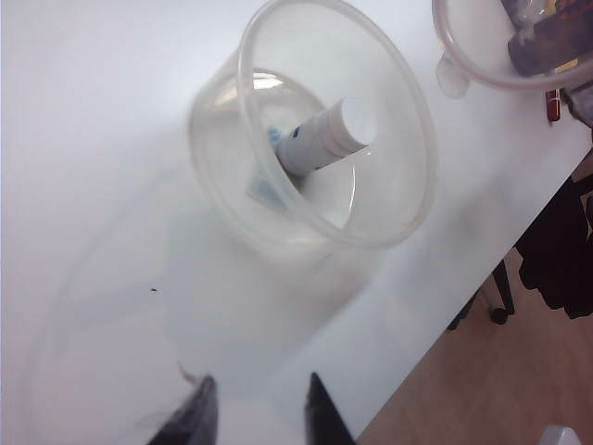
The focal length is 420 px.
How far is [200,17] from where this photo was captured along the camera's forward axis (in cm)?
27.8

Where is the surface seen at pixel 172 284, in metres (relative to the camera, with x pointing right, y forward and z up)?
(-0.071, 0.227, -0.033)

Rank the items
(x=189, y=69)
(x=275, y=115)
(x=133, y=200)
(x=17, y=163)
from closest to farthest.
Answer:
(x=17, y=163), (x=133, y=200), (x=189, y=69), (x=275, y=115)

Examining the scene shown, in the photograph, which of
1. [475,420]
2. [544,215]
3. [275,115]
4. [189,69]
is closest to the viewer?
[189,69]

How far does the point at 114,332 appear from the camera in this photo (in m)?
0.204

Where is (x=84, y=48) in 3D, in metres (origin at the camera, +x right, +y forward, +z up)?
(-0.117, 0.224, 0.093)

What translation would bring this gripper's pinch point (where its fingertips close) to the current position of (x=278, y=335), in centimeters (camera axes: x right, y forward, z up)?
(-0.7, 16.8, -3.2)

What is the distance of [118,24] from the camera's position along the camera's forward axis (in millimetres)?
239

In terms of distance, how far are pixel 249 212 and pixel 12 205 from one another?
0.124 meters

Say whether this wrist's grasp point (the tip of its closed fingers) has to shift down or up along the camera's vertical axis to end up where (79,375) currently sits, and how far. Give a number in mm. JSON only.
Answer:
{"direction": "down", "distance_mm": 30}

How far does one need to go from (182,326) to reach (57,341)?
5.8 cm

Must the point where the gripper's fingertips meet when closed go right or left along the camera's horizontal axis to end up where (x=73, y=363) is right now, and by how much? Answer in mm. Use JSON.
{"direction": "left", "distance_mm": 94}

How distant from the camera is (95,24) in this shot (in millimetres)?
231

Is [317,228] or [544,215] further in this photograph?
[544,215]

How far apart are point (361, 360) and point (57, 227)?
212 mm

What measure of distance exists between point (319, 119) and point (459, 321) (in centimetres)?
151.2

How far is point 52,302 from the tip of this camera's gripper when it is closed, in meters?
0.141

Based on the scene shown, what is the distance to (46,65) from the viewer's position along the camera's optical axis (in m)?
0.210

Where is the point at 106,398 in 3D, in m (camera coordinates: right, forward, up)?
(-0.092, 0.195, -0.081)

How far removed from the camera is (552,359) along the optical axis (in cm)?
213.1

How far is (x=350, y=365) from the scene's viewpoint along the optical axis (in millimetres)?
295

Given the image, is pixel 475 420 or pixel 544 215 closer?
pixel 544 215

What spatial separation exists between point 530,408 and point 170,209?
2.147m

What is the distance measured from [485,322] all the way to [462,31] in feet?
5.064

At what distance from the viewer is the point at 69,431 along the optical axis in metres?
0.184

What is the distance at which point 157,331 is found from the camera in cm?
21.7

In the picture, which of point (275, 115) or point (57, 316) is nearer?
point (57, 316)
